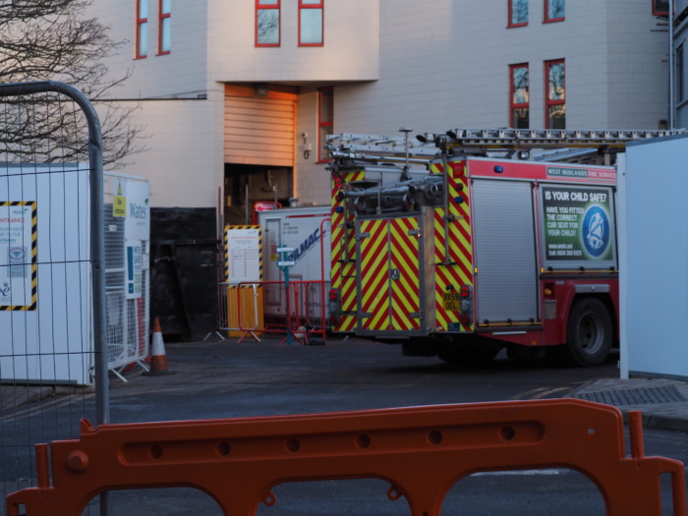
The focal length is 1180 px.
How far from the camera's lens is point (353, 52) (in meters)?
32.3

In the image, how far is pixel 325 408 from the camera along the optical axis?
492 inches

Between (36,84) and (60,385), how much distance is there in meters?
6.26

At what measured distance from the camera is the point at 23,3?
17.6 meters

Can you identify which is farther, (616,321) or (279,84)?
(279,84)

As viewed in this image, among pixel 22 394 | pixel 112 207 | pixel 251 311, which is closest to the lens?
pixel 22 394

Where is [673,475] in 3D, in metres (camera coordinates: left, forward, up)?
(-1.44, 5.17, -0.95)

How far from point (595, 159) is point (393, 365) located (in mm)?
4465

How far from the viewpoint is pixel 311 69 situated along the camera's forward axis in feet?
106

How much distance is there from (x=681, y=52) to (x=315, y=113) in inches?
420

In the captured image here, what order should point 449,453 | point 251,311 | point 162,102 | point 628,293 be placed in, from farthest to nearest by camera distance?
point 162,102 > point 251,311 > point 628,293 > point 449,453

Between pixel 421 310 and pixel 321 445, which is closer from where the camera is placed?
pixel 321 445

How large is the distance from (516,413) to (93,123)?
271cm

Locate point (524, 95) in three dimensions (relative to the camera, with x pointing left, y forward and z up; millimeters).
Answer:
(-4590, 30109, 4127)

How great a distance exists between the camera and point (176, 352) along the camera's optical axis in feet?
69.5

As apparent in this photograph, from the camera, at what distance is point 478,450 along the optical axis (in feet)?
17.2

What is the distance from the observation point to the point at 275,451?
5355 millimetres

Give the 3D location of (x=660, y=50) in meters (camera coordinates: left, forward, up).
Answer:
(-7.68, 28.67, 5.03)

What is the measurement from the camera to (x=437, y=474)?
5285 mm

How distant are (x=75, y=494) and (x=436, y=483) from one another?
1651mm

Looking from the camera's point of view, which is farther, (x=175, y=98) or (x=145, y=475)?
(x=175, y=98)

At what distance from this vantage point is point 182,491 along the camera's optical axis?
847cm

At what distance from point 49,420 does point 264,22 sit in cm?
2317
